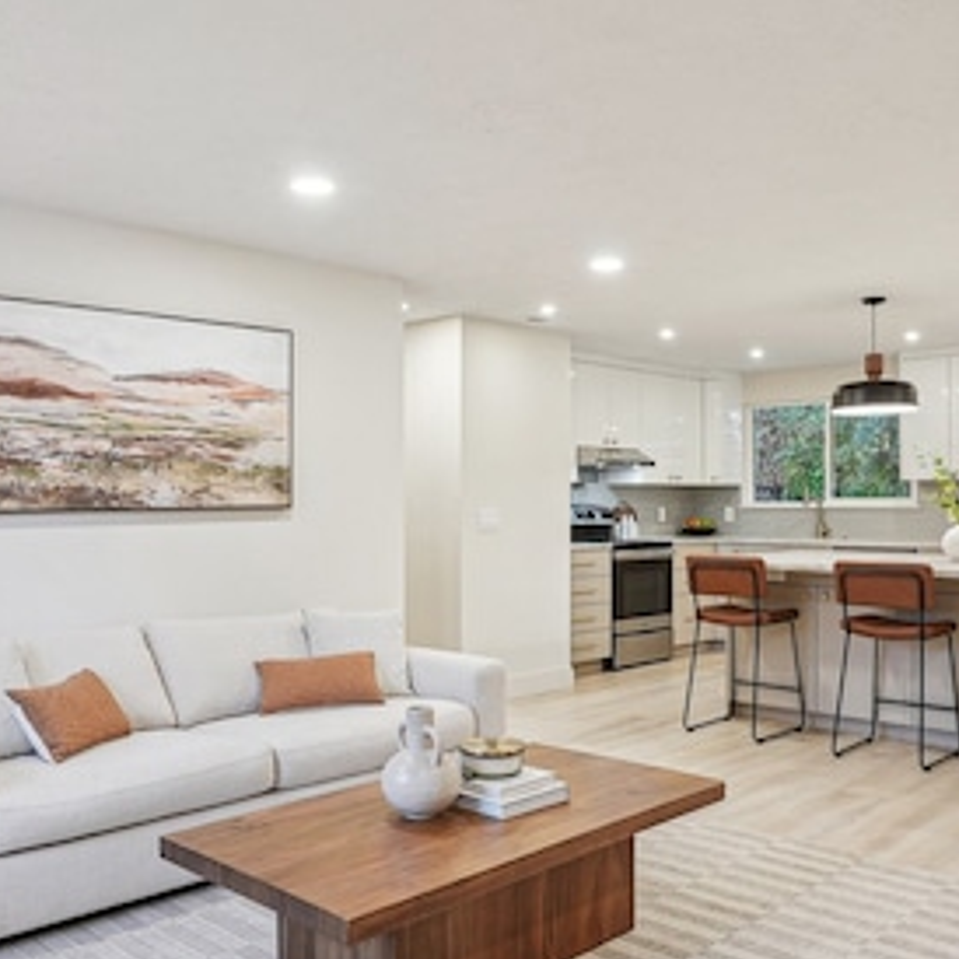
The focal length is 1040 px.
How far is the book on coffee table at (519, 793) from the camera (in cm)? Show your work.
Edge pixels: (454, 804), (566, 783)
Physical size: about 31.6 cm
Apparent size = sqrt((566 - 454)^2 + (804 - 783)^2) = 114 px
Depth = focal length * physical size / apparent size = 1040 * 31.6 / 114 = 288.3 cm
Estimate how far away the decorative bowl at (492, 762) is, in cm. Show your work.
Edge pixels: (460, 757), (525, 755)
Physical size: about 18.4 cm
Apparent size = sqrt((525 - 460)^2 + (757 - 755)^2) = 65 px
Depth = focal length * physical size / apparent size = 1040 * 18.4 / 65 = 294.4 cm
